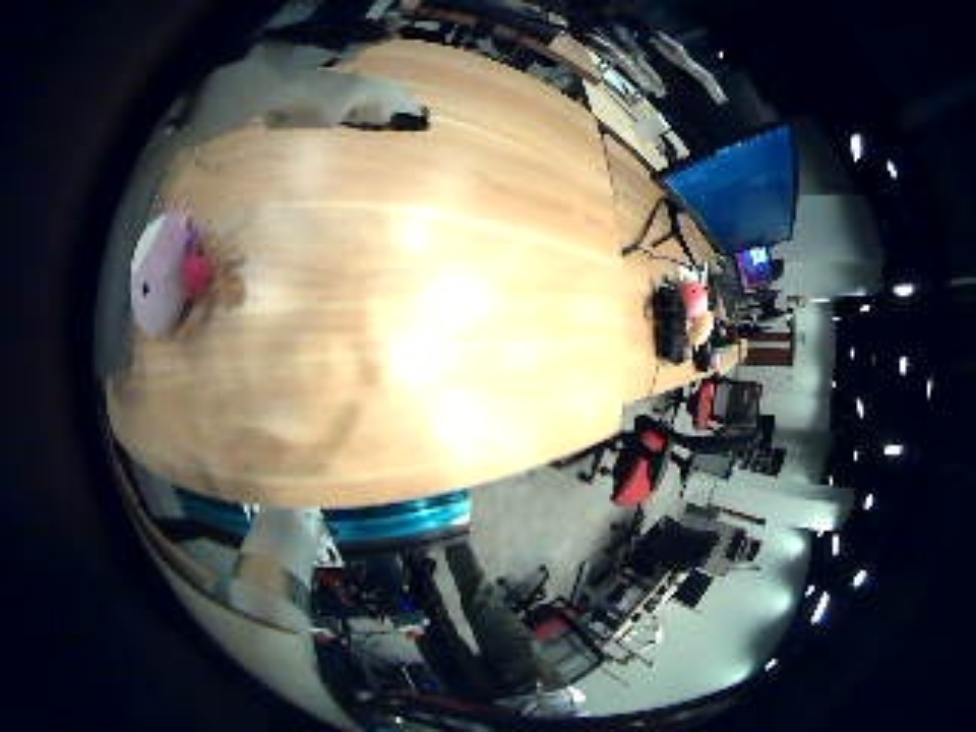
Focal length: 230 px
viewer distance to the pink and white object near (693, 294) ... 22.0 inches
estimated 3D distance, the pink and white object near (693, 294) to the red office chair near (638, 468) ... 31.2 inches
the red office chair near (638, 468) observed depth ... 33.6 inches
